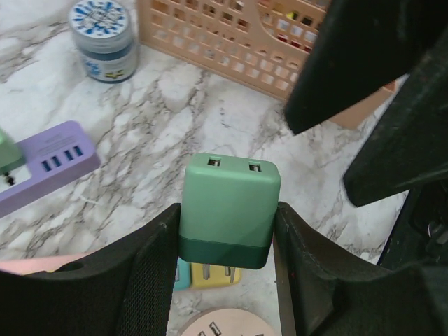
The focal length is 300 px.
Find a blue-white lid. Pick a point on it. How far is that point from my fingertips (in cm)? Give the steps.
Where the fingertips would meet: pixel (227, 209), depth: about 14.9 cm
Blue-white lid: pixel (106, 35), depth: about 31.5 cm
Ahead = object depth - fingertip depth = 31.5 - 14.9 = 16.6 cm
Right of the fingertips: about -13.5 cm
Down from the fingertips: about -16.1 cm
Straight-line distance = sqrt(ahead^2 + right^2 + down^2) = sqrt(16.6^2 + (-13.5)^2 + (-16.1)^2) = 26.8 cm
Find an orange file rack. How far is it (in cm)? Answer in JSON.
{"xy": [236, 42], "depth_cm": 35.8}
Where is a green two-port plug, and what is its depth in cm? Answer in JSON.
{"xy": [229, 207], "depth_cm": 12.3}
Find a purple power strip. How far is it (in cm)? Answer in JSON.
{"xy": [20, 178], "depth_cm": 28.0}
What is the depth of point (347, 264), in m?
0.074
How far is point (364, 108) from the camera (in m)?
0.385
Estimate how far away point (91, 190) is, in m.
0.320
